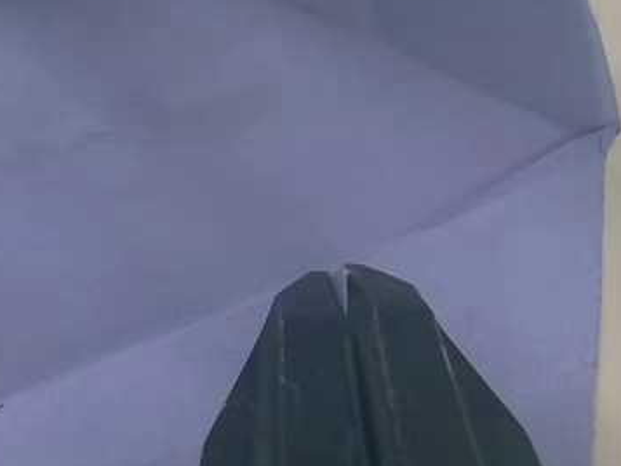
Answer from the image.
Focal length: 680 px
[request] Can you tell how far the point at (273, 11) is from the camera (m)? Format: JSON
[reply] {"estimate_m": 0.144}
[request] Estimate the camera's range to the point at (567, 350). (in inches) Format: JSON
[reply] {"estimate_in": 4.0}
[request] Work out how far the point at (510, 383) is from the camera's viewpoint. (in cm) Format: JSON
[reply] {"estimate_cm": 9.6}
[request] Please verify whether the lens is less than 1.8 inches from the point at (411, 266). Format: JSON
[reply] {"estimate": false}
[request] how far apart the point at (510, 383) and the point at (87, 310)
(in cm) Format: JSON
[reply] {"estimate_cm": 6.2}
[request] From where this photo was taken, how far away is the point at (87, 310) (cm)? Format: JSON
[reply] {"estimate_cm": 10.0}
